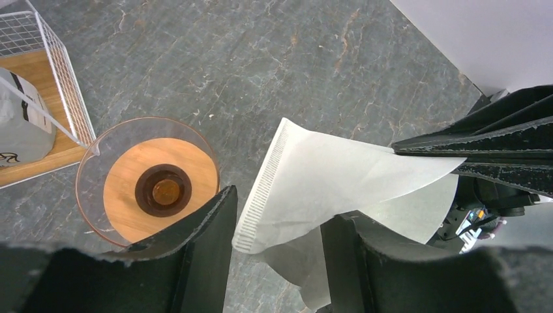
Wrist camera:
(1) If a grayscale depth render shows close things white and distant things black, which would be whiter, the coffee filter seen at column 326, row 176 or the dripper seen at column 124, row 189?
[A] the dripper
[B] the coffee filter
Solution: B
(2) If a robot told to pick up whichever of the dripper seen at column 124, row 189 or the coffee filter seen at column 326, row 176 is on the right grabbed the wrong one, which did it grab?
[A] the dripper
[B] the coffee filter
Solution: A
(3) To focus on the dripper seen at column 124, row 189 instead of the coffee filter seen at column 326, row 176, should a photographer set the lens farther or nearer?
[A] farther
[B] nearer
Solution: A
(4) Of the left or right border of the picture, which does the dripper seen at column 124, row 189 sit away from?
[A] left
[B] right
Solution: B
